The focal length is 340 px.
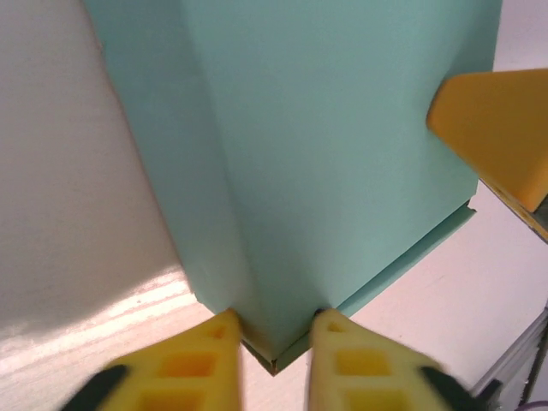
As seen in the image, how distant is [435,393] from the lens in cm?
5.5

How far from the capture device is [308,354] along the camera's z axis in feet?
0.53

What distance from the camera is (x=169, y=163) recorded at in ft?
0.26

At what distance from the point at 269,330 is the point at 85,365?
0.06 meters

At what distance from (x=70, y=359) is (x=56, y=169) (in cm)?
5.3

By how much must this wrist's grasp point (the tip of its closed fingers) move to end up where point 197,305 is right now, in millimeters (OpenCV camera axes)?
(-27, -1, 20)

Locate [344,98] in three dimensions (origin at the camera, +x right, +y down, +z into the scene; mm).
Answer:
(17, -24, 76)

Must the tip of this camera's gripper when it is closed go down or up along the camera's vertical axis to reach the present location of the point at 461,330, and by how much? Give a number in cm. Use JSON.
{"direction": "down", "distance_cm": 7.8}

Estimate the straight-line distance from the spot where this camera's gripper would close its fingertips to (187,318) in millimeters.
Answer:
36

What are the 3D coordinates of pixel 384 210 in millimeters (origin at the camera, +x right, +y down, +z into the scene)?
(34, 1, 101)

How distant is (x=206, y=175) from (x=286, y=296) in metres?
0.04

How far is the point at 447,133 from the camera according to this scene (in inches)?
3.97

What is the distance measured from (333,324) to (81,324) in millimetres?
68

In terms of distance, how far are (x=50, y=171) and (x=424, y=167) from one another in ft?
0.35

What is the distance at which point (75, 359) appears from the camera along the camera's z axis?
93 millimetres

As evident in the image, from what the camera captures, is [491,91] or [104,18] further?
[491,91]

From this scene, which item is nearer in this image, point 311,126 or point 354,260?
point 311,126

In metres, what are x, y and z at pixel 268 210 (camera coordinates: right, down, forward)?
(-0.001, 0.001, 0.073)

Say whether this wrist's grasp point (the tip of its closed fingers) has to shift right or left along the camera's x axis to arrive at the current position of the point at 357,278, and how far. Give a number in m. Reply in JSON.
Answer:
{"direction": "right", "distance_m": 0.024}

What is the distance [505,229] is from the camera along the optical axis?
0.29 metres

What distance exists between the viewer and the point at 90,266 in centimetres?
8.8

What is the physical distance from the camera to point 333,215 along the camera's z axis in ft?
0.28

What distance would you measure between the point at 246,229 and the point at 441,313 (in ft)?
0.81

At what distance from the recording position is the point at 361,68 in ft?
0.25
